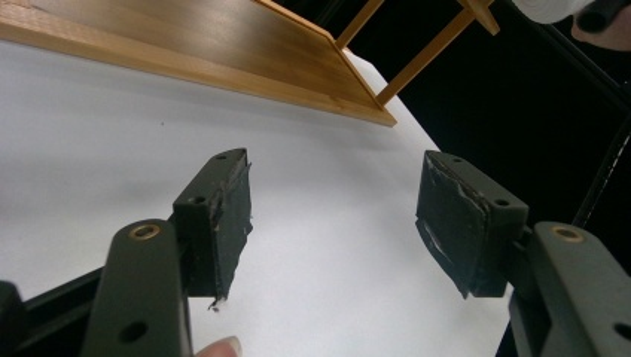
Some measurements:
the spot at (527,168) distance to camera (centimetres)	110.8
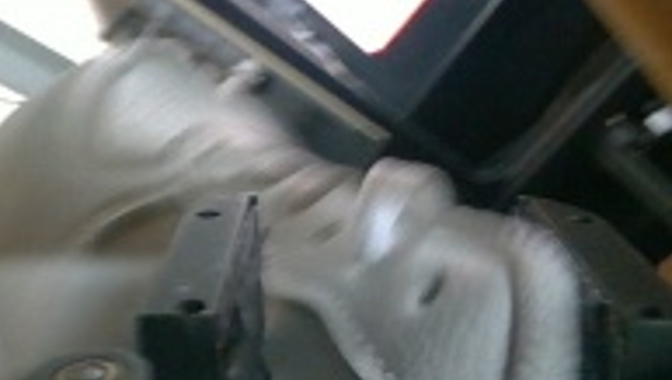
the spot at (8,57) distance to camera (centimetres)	165.2
